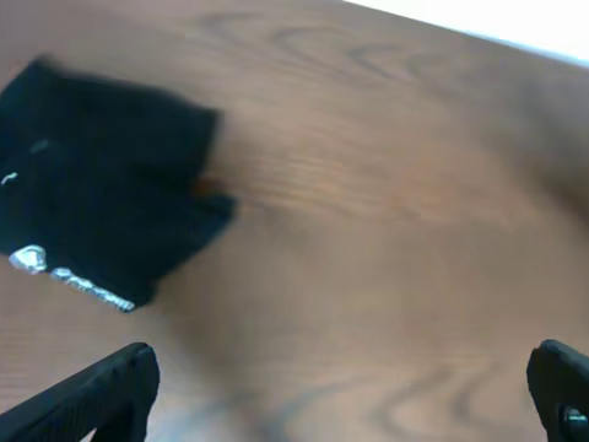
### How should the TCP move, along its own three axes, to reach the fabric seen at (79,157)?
22.5 cm left, 2.7 cm down and 25.3 cm forward

